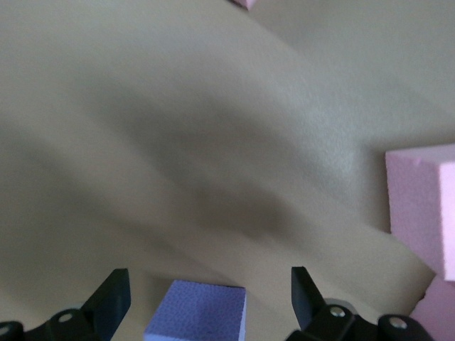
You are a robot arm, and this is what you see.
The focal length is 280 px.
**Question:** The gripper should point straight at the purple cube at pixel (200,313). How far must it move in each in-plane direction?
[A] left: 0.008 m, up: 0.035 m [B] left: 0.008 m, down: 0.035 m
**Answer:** [B]

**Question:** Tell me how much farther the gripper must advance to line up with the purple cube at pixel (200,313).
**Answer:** 0.012 m

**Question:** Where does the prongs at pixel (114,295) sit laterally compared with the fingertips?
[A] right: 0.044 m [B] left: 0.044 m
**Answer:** [B]

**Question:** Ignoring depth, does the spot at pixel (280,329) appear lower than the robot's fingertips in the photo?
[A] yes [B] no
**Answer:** [A]

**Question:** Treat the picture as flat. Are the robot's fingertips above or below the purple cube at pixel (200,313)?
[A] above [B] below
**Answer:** [A]

